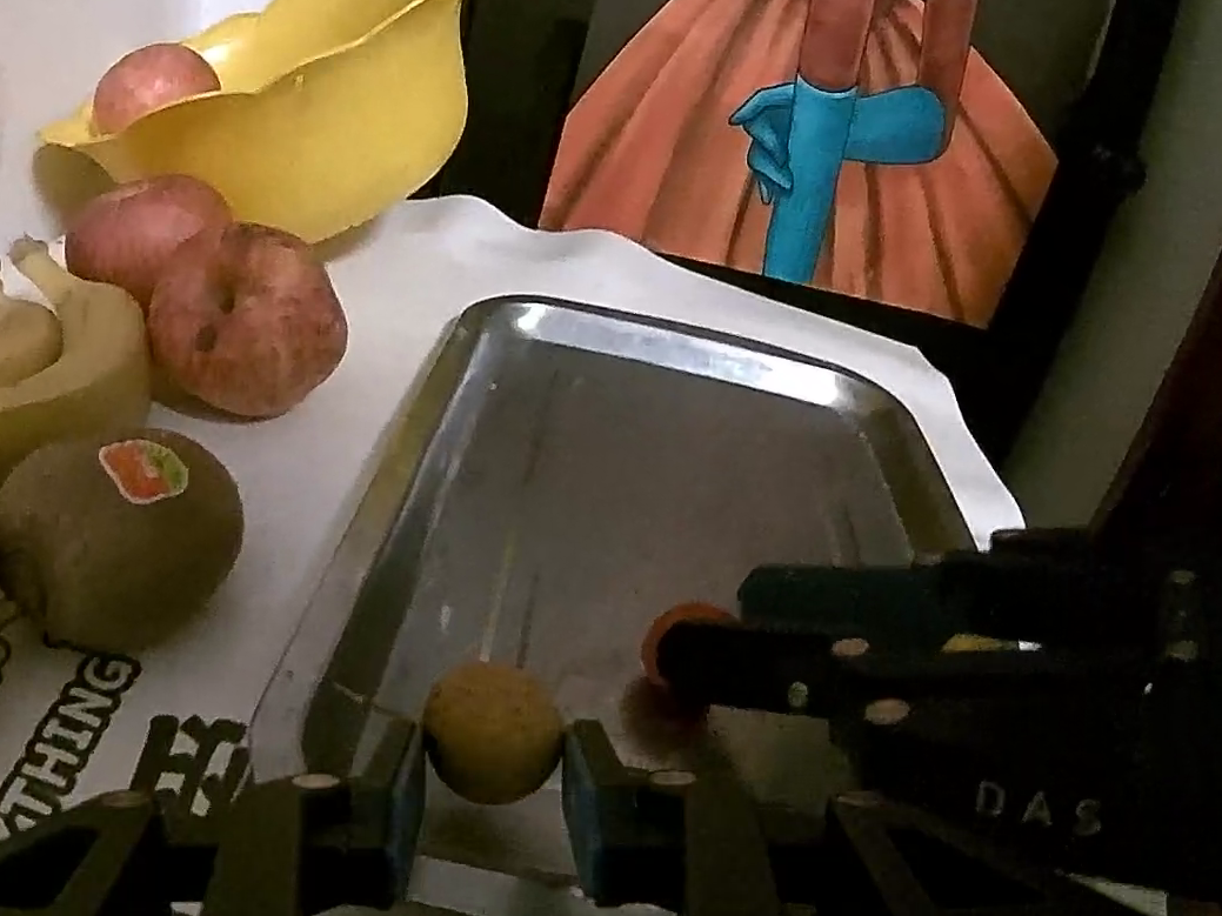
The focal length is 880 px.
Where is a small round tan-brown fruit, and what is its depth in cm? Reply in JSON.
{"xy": [494, 727], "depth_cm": 15.5}
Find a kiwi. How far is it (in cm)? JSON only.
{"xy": [115, 536], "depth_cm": 16.9}
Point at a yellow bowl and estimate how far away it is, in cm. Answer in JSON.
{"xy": [338, 106], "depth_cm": 30.4}
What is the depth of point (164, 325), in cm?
25.5
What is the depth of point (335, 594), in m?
0.211
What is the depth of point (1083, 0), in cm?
66.1
